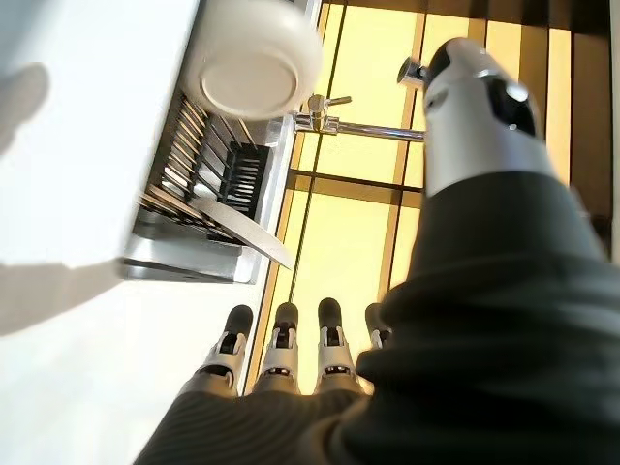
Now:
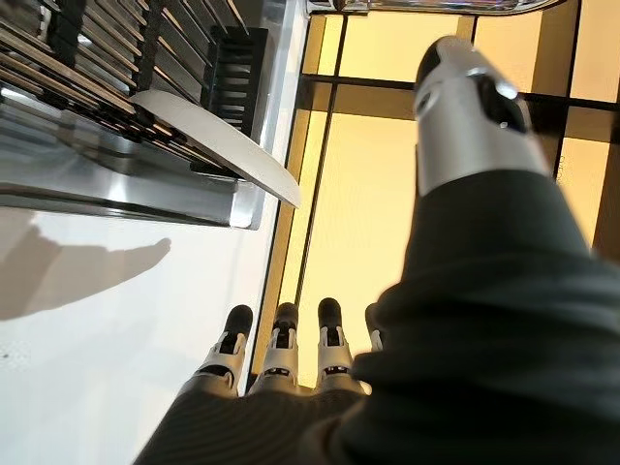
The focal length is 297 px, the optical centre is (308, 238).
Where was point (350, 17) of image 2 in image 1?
[324, 135]
